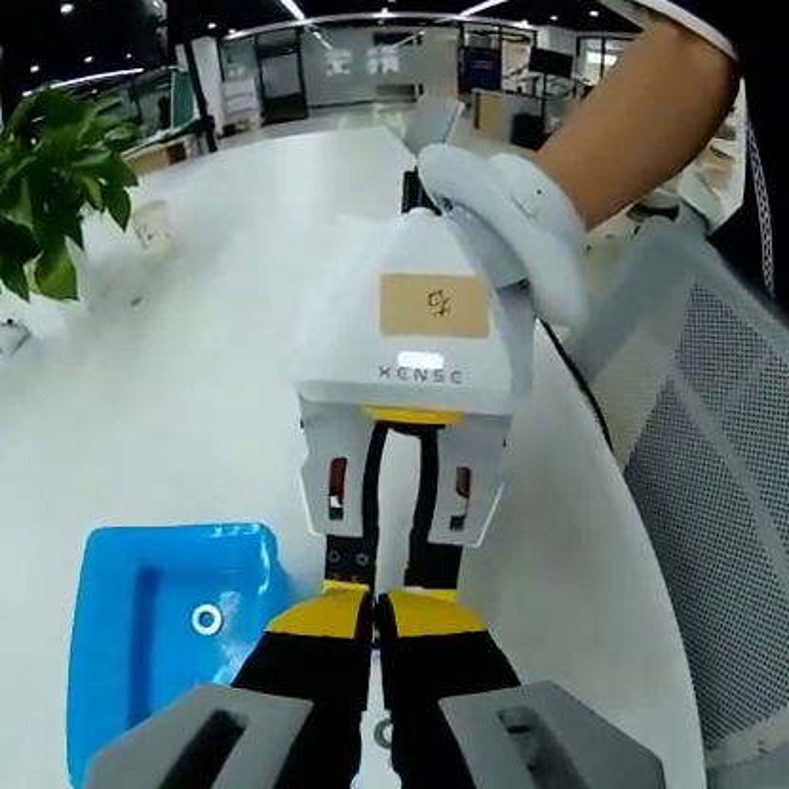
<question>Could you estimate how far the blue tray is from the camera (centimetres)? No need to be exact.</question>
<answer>21 centimeters</answer>
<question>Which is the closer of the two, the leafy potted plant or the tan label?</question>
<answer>The tan label</answer>
